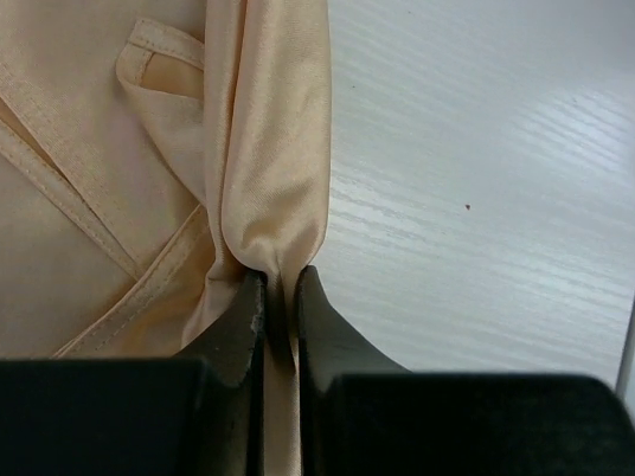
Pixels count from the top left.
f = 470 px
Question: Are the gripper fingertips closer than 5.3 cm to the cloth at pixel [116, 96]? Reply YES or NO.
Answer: NO

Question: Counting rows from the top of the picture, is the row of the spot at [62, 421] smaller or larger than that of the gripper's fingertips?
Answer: larger

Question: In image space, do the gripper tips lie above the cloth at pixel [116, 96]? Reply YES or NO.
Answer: NO

